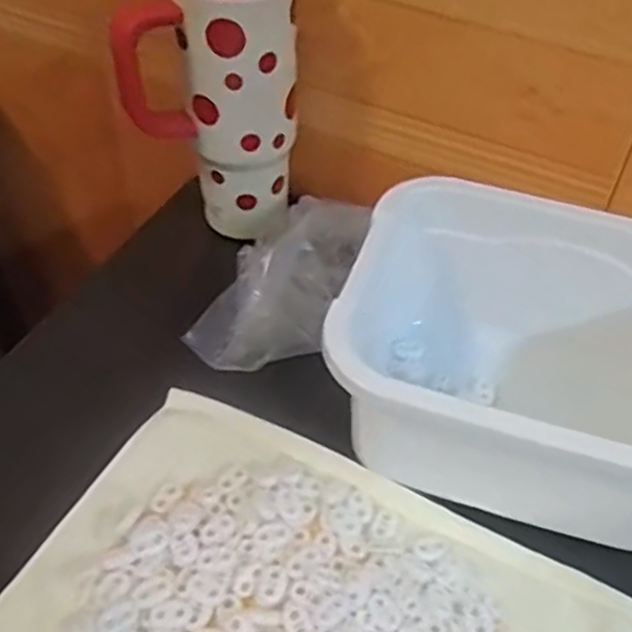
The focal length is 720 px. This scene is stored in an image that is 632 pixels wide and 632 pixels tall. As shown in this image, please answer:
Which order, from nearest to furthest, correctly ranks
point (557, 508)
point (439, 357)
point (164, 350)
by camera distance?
point (557, 508) → point (439, 357) → point (164, 350)

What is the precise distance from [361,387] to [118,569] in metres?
0.17

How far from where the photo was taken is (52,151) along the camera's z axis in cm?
84.1

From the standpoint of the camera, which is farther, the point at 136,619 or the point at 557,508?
the point at 557,508

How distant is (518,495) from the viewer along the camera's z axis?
42.8 centimetres

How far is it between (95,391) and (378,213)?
27.1 cm

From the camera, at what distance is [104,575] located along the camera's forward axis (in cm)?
40.5

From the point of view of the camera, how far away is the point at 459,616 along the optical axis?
391 mm

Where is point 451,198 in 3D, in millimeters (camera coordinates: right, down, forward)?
(91, -78, 478)

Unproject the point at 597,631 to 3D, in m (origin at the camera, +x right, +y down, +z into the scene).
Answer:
(0.157, 0.176, 0.383)

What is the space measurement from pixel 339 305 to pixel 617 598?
0.23m

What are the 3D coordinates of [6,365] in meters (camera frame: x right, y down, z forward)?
(-0.219, 0.036, 0.524)

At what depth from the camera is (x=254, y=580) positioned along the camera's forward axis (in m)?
0.41

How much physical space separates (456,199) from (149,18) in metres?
0.23

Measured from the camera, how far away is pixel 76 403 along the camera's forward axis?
565 millimetres

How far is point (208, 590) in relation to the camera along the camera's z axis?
0.40 meters

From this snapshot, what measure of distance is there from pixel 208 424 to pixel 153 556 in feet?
0.34

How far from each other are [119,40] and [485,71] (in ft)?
0.81

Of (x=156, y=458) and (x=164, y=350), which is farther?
(x=164, y=350)

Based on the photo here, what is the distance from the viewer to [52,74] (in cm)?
78.7

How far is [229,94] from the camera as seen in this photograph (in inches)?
20.43

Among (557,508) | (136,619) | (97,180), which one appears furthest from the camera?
(97,180)
